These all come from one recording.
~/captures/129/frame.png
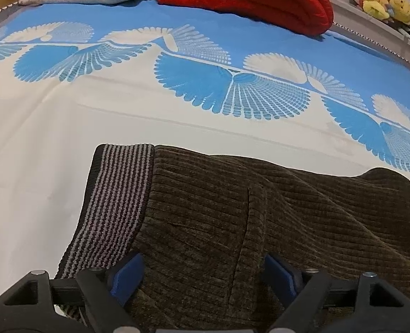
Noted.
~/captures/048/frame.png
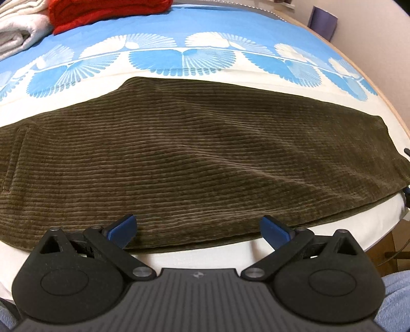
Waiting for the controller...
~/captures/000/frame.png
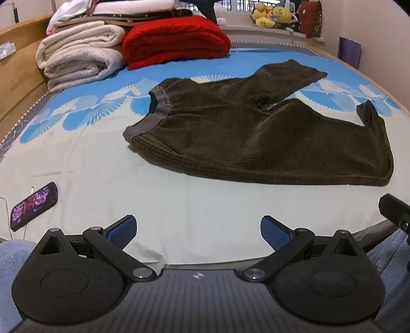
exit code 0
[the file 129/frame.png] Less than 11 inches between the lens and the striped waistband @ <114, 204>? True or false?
true
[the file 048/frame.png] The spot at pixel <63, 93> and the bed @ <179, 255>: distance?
roughly 15 inches
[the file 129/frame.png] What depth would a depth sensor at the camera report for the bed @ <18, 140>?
roughly 10 inches
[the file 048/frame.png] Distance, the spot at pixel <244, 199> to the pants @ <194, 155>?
roughly 3 inches
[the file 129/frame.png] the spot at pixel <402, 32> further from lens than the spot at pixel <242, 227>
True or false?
true
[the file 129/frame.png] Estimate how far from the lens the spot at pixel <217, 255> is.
roughly 6 inches
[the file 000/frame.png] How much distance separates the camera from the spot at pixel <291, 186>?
roughly 12 inches
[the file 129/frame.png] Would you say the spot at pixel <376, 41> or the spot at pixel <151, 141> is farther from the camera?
the spot at pixel <376, 41>
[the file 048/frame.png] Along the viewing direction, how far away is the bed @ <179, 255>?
roughly 7 inches
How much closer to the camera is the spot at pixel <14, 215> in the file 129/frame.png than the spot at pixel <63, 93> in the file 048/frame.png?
4 inches
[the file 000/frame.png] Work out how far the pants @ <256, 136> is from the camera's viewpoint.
roughly 15 inches
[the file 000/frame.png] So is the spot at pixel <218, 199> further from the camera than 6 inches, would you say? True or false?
true
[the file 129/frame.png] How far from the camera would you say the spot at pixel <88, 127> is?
roughly 11 inches
